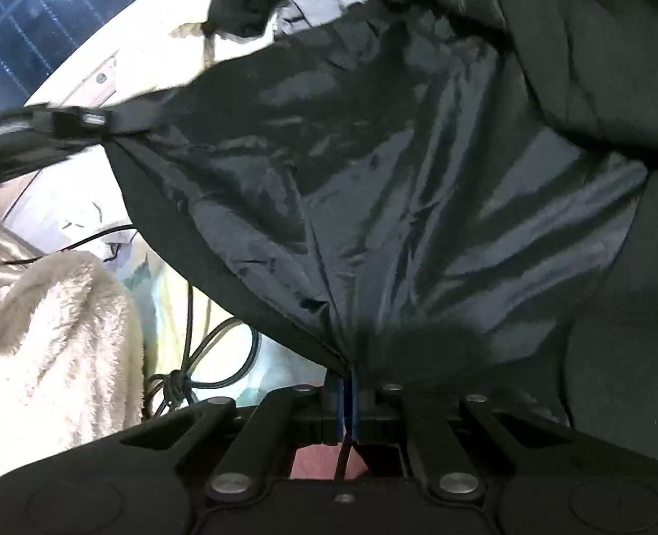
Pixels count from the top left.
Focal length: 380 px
Depth estimate for the spot at pixel (x=60, y=82), please.
A) 1337 millimeters B) 845 millimeters
Answer: B)
Determine whether the spot at pixel (x=161, y=81) is positioned at a distance of less than 800 millimeters from the camera.
A) No B) Yes
Answer: B)
510 millimeters — is the spot at pixel (x=82, y=67) closer than that to the camera?
A) Yes B) No
Answer: B)
